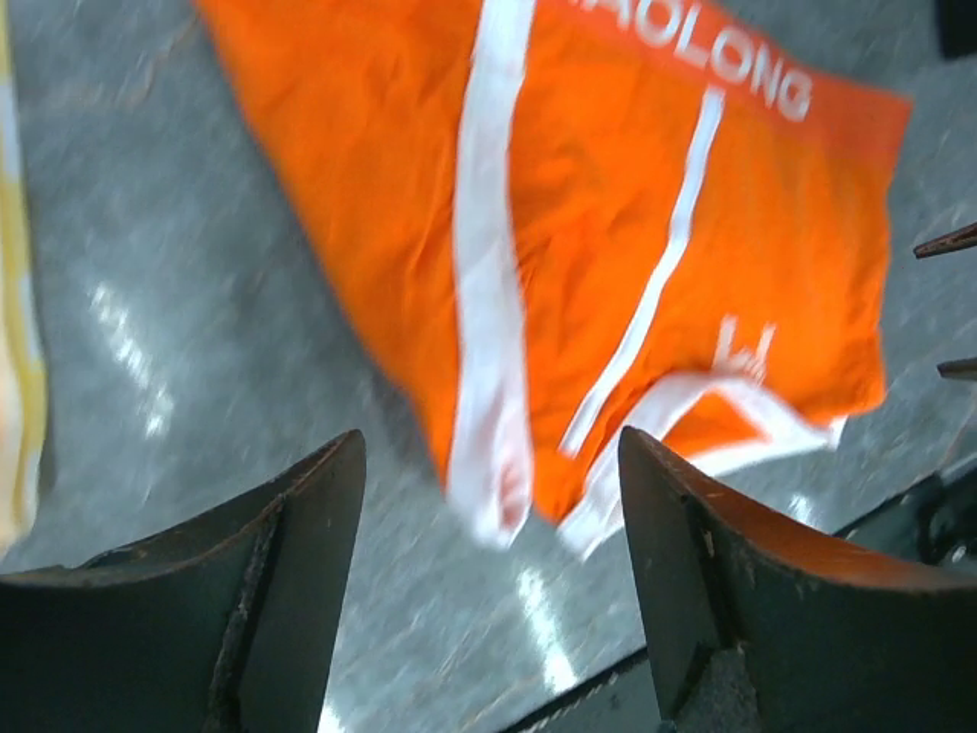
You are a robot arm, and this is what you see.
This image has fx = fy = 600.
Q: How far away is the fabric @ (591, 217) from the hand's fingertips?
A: 12.0 centimetres
